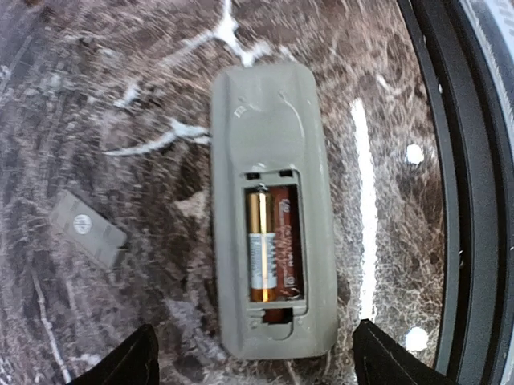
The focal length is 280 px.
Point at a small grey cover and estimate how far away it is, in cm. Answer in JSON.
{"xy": [83, 224], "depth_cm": 13.5}
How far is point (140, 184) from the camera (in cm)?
13.6
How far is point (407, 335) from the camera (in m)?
0.11
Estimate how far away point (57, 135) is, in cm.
14.9
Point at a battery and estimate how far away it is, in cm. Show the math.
Location: (259, 200)
Edges: (259, 191), (264, 301)
Apparent span = √((264 − 259)² + (301 − 191)²) = 110 px
True span ≈ 4.3 cm
Distance from the camera = focal length × true span ÷ apparent span = 280 × 4.3 ÷ 110 = 10.9 cm
